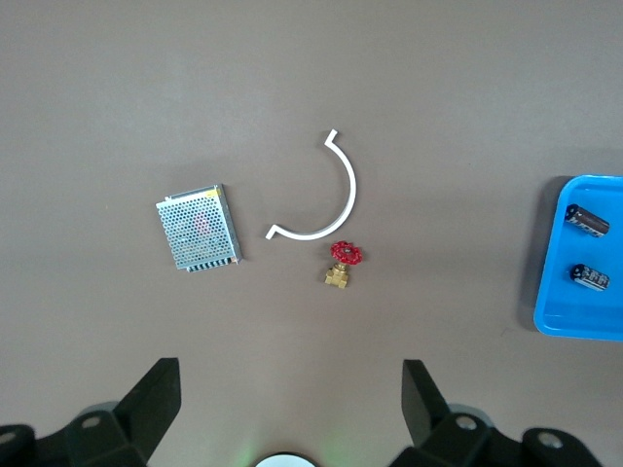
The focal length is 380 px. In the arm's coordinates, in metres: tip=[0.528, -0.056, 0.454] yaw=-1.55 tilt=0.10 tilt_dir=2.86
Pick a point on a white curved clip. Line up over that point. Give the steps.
White curved clip: at (334, 226)
Going straight down, the gripper lands at: (316, 225)
Gap right in the picture ≈ 0.029 m
Gap up in the picture ≈ 0.001 m
Picture right, in the arm's axes = (cos(yaw), sin(yaw)) = (cos(-1.55), sin(-1.55)) = (0.021, -1.000)
Picture up, in the arm's axes = (-sin(yaw), cos(yaw)) = (1.000, 0.021)
Move = gap right * picture right + gap up * picture up = 0.029 * (0.021, -1.000) + 0.001 * (1.000, 0.021) = (0.002, -0.029) m
Target = tip + move = (0.528, -0.056) + (0.002, -0.029) = (0.530, -0.085) m
Length of the move = sqrt(0.002^2 + (-0.029)^2) = 0.029 m
Lined up already (within 0.02 m)? 0.029 >= 0.02, so no
